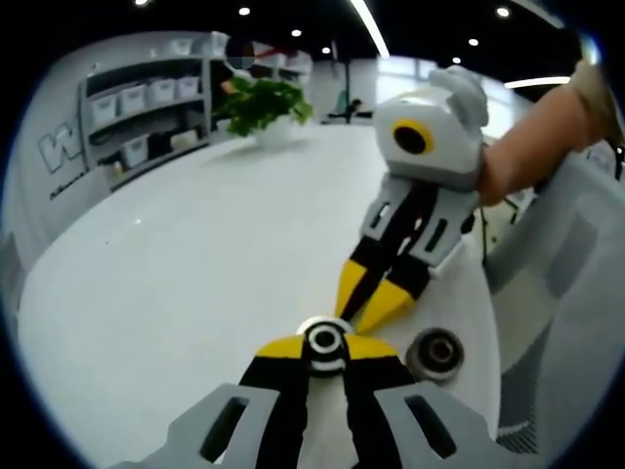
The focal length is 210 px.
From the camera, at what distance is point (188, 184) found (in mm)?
456

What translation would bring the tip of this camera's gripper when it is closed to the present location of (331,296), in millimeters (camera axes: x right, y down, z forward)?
(6, -10, 61)

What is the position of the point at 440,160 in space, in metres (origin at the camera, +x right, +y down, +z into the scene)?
(0.077, -0.051, 0.111)

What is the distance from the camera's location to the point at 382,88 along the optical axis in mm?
3668

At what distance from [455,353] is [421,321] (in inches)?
1.82

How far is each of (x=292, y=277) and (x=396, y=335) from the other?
10.9 centimetres

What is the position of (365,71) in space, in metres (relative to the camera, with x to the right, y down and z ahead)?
(1.035, -3.897, 3.571)

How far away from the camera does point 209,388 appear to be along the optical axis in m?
0.103

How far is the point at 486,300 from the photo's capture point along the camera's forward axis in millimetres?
155

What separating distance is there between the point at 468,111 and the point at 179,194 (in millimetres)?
525

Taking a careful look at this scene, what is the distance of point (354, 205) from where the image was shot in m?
0.313

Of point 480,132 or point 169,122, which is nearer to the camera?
point 480,132

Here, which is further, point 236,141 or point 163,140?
point 163,140

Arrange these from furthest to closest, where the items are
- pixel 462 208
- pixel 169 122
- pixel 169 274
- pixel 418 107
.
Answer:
pixel 169 122
pixel 169 274
pixel 462 208
pixel 418 107

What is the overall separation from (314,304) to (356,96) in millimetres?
5156

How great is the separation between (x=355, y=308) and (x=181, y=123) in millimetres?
2987

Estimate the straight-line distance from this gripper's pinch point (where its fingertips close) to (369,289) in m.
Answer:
0.054

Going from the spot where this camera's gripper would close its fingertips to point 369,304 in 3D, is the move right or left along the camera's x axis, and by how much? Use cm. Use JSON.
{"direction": "right", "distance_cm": 2.9}

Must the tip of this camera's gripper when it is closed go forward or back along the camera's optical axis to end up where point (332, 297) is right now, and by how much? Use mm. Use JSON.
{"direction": "forward", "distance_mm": 59}

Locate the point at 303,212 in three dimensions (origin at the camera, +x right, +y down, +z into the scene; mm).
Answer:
(-26, -40, 298)

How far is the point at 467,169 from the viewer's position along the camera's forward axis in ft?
0.339

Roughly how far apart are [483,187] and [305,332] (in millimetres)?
179

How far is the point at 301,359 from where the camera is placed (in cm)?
8.3

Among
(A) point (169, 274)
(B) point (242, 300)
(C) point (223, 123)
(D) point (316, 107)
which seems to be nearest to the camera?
(B) point (242, 300)

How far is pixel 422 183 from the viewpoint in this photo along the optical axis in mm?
148

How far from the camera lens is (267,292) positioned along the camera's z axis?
180 mm

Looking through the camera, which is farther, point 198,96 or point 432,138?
point 198,96
